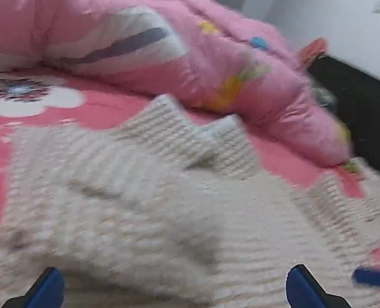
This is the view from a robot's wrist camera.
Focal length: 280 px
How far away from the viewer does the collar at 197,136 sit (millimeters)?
439

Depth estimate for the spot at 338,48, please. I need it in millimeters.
1485

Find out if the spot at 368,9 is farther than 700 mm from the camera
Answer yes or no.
Yes.

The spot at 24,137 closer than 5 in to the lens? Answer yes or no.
No.

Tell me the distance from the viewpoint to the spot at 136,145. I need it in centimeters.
38.6

